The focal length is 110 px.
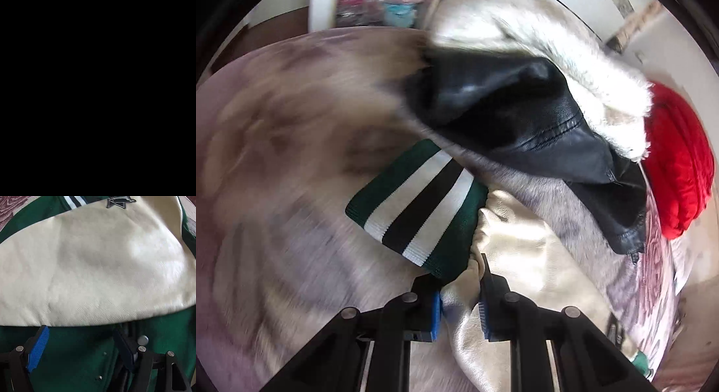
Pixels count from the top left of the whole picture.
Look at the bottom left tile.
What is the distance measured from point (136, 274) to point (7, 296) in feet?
0.612

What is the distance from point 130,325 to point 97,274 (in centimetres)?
7.3

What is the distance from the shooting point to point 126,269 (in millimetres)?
120

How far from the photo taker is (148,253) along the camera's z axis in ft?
0.399

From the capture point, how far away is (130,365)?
68 millimetres

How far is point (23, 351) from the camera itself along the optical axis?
0.061 meters

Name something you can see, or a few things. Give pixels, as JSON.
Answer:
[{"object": "green varsity jacket", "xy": [74, 354]}]

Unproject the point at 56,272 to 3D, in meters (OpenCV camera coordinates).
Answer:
(-0.052, -0.027, 0.129)

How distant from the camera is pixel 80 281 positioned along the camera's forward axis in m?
0.124

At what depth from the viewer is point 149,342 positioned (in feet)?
0.374

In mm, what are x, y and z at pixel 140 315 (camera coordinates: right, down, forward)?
(49, 24, 117)

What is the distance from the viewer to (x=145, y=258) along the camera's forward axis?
120 mm

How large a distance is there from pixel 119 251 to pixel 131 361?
11.4 centimetres

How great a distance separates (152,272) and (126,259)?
1.42 inches

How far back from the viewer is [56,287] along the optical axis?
12.4cm
